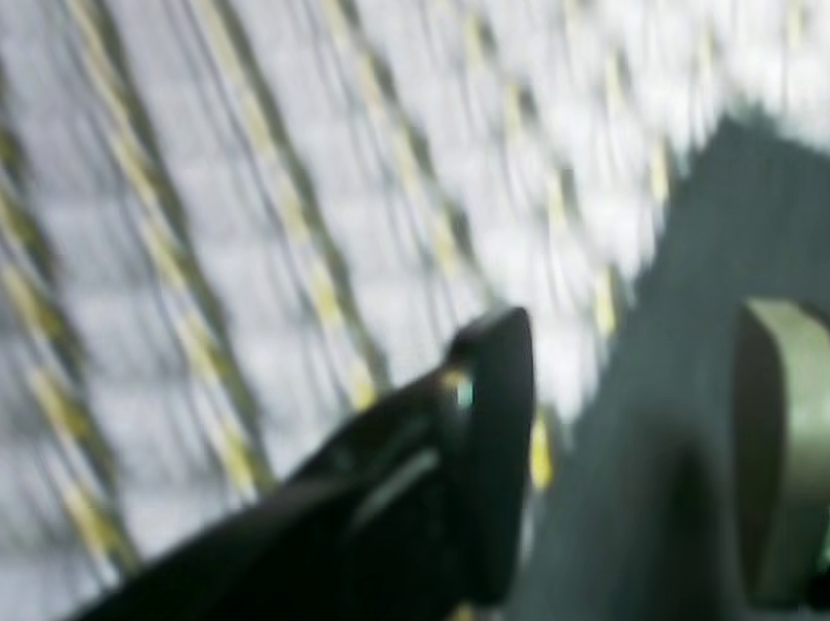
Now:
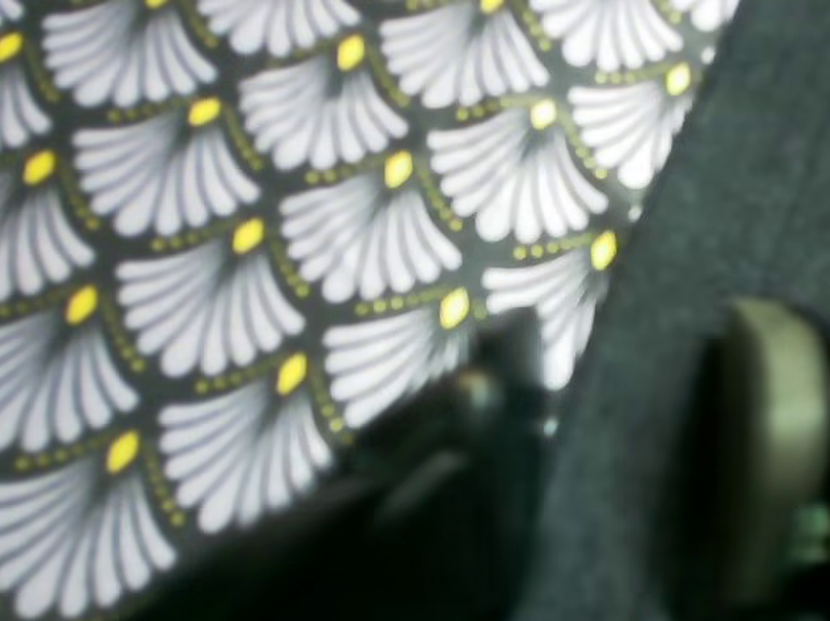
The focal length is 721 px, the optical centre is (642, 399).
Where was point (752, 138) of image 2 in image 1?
[675, 329]
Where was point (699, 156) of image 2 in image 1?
[629, 347]
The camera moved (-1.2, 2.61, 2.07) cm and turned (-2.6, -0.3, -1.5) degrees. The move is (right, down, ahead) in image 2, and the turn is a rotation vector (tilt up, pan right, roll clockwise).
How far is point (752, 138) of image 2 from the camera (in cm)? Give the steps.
Same point in image 1: (675, 329)
Lens distortion: small
Without the rotation = (675, 329) rotated by (2.6, 0.3, 1.5) degrees = (681, 297)
Parallax in y = 297 - 138 = 159 px
Pixels from centre = 297 - 399 = -102 px
Depth = (focal length * move down - pixels from centre * move ahead) / parallax = (721 * 2.61 - (-102) * 2.07) / 159 = (1881.81 - (-211.14)) / 159 = 2092.95 / 159 = 13.2 cm
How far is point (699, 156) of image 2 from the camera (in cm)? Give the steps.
Same point in image 1: (629, 347)
Lens distortion: small
Without the rotation = (629, 347) rotated by (2.6, 0.3, 1.5) degrees = (635, 314)
Parallax in y = 314 - 156 = 158 px
Pixels from centre = 314 - 399 = -85 px
Depth = (focal length * move down - pixels from centre * move ahead) / parallax = (721 * 2.61 - (-85) * 2.07) / 158 = (1881.81 - (-175.95)) / 158 = 2057.76 / 158 = 13.0 cm
